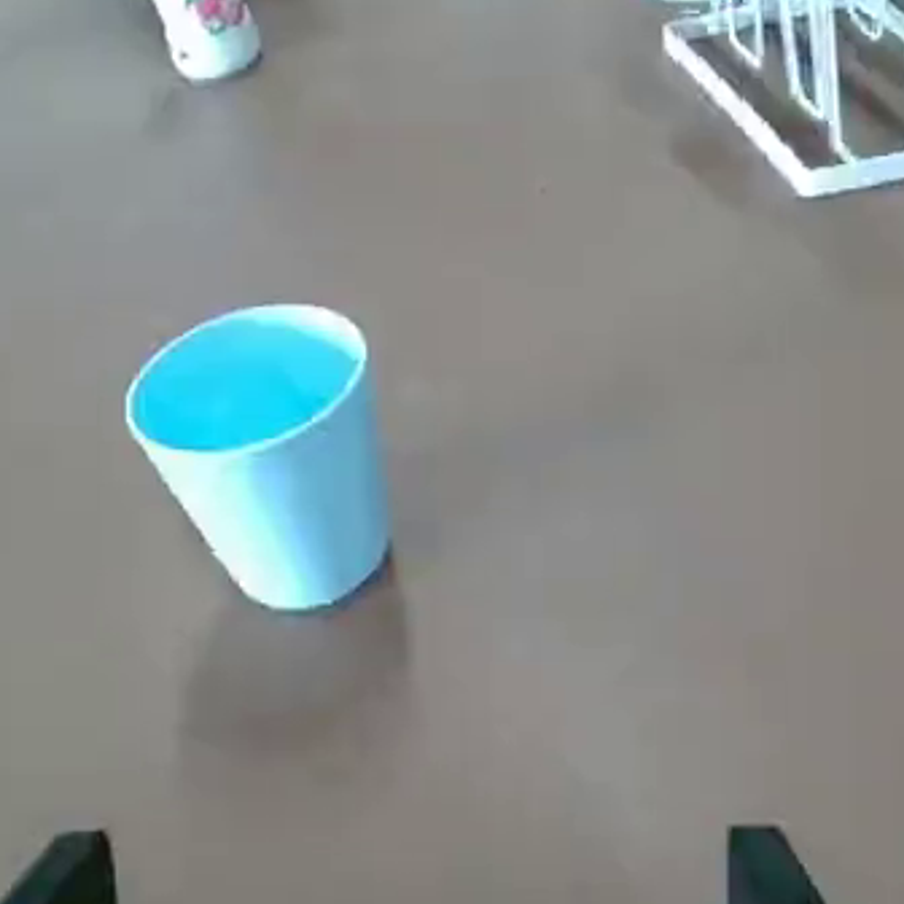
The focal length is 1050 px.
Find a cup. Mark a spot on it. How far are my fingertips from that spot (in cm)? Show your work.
Where the fingertips would meet: pixel (430, 835), depth: about 15.6 cm
Cup: pixel (254, 410), depth: about 36.4 cm
Ahead = object depth - fingertip depth = 36.4 - 15.6 = 20.8 cm
Right of the fingertips: about -7.3 cm
Down from the fingertips: about -7.6 cm
Distance = sqrt(ahead^2 + right^2 + down^2) = sqrt(20.8^2 + (-7.3)^2 + (-7.6)^2) = 23.3 cm
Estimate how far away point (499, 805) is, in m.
0.296
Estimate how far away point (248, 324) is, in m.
0.350
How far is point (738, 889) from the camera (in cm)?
13.0
